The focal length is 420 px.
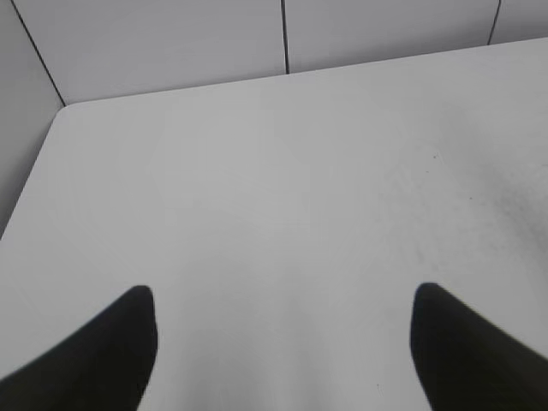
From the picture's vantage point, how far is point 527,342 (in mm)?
361

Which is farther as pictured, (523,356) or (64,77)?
(64,77)

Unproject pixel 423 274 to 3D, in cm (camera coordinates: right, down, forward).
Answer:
(14.8, 8.2, 41.8)

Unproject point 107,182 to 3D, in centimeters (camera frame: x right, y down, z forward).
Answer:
(-22.7, -1.2, 57.7)

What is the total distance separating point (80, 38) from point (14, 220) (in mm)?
314

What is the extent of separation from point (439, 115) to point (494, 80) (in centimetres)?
12.9

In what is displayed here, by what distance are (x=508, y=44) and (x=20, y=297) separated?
813 millimetres

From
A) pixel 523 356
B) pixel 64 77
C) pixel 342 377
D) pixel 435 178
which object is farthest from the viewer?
pixel 64 77

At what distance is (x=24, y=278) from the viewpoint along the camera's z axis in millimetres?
470

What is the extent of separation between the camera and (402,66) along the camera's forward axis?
2.345 feet

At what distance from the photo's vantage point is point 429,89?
655 mm

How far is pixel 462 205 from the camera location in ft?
1.57

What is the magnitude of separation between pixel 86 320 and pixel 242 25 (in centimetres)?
49.4

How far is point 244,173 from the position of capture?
1.834 feet

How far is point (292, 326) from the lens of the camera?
15.47 inches

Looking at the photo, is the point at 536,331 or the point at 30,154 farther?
the point at 30,154

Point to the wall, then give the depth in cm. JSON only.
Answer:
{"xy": [171, 43], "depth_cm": 69.5}

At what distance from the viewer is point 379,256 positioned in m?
0.44
